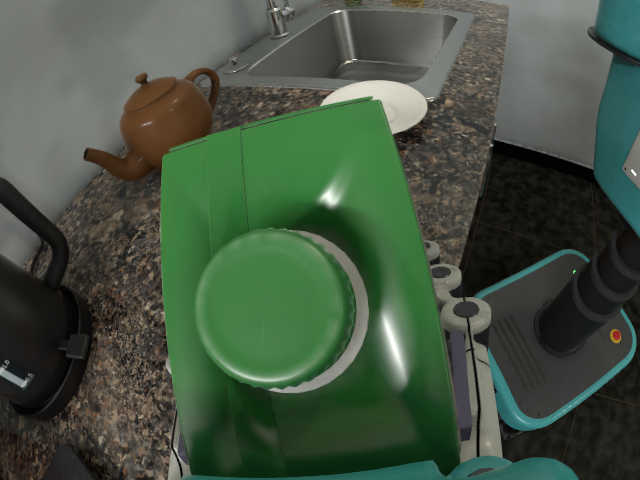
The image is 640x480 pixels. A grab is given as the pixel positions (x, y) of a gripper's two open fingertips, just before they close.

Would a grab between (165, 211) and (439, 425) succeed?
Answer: Yes

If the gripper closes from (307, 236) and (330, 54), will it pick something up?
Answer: No

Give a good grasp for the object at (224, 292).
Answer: [[268, 435], [303, 193]]

